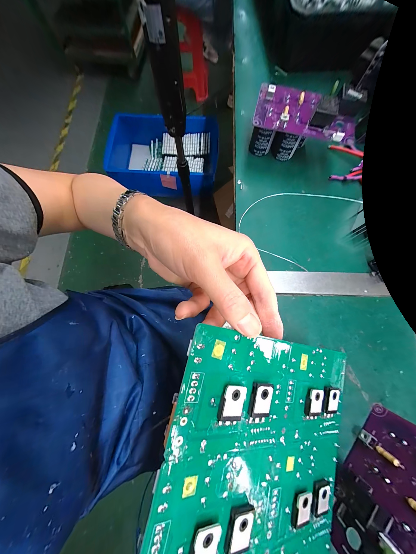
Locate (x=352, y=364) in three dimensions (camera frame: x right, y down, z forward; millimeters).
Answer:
(183, 111, 225)

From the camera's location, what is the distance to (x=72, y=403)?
0.552ft

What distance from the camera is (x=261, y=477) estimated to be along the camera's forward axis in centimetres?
12.0

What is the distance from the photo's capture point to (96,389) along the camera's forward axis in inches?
7.81

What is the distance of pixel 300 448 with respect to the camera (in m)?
0.138

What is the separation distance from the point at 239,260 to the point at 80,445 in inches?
8.94

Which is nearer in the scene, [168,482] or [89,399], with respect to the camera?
[168,482]

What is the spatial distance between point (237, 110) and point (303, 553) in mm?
545

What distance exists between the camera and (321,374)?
0.509 ft

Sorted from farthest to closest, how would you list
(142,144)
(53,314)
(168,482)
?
(142,144), (53,314), (168,482)

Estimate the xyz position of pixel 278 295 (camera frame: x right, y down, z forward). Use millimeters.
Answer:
(96, 25, 243)

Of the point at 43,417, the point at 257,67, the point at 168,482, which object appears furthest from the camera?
the point at 257,67

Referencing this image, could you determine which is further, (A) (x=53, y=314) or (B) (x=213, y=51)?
(B) (x=213, y=51)

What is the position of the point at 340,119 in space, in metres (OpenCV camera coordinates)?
(0.184, -0.220, 0.247)

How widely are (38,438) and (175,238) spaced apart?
0.192 m

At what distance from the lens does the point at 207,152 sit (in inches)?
45.55

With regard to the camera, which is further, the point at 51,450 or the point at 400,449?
the point at 400,449

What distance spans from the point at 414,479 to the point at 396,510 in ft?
0.101

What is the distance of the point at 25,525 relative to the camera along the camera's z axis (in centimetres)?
12.2

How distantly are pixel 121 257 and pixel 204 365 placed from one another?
112.1 cm

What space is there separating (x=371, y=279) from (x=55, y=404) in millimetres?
383

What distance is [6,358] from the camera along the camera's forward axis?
0.435 feet

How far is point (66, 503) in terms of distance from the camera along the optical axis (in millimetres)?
149
